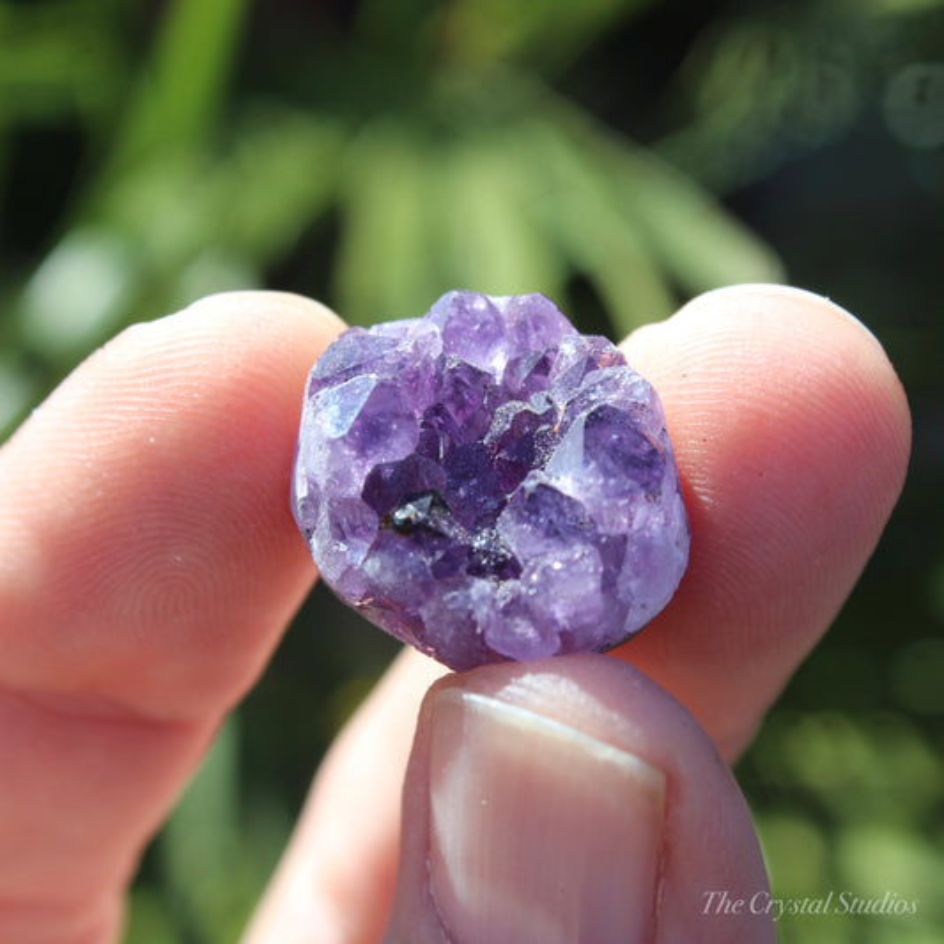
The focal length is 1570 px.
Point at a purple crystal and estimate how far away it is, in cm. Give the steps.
Location: (491, 484)
Edges: (310, 385), (675, 587)
Span in pixels = sqrt((675 - 310)^2 + (587 - 385)^2) = 417 px
True span: about 2.4 cm
Distance from the camera = focal length * true span / span in pixels = 1570 * 2.4 / 417 = 9.0 cm
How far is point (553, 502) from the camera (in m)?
0.088
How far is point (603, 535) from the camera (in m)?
0.088
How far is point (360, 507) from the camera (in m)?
0.091
